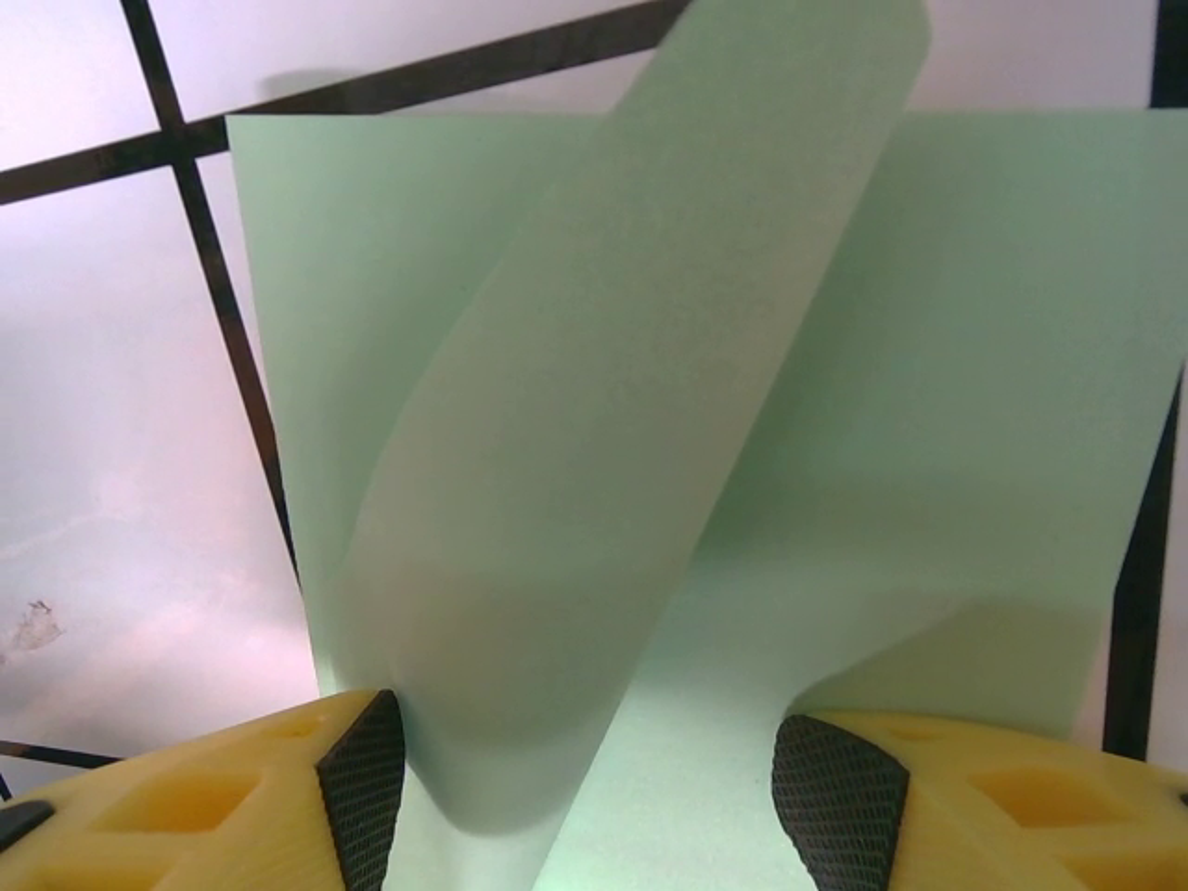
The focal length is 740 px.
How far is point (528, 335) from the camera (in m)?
0.070
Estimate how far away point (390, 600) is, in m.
0.087
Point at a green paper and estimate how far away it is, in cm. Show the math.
Location: (914, 546)
Opposite edges: (747, 446), (1103, 617)
Apparent span = sqrt((1103 - 747)^2 + (617 - 446)^2) = 395 px
Real span ≈ 3.6 cm
Depth = focal length * real span / apparent span = 740 * 3.6 / 395 = 6.7 cm
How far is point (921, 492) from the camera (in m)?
0.065
